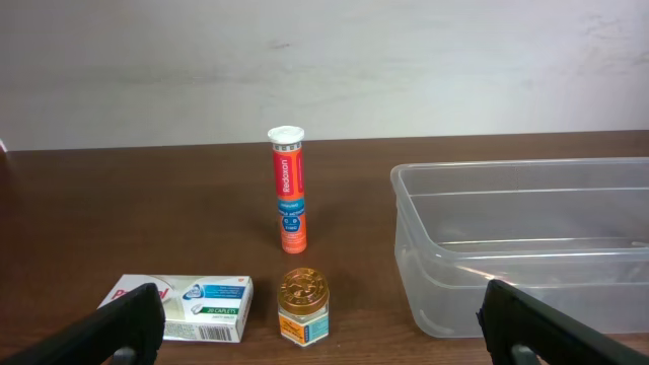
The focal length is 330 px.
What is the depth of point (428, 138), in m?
0.631
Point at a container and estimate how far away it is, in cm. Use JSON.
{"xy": [530, 223], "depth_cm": 35.5}
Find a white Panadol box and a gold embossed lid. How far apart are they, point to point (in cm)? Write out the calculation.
White Panadol box: pixel (206, 300), depth ≈ 26.7 cm
Gold embossed lid: pixel (302, 295), depth ≈ 24.5 cm
Gap in the image plane ≈ 8.1 cm
Depth gap = 26.7 - 24.5 = 2.2 cm
Total distance = √(gap in the image plane² + depth gap²) = √(8.1² + 2.2²) = 8.4 cm
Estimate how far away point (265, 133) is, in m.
0.616
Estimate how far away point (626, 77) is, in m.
0.600
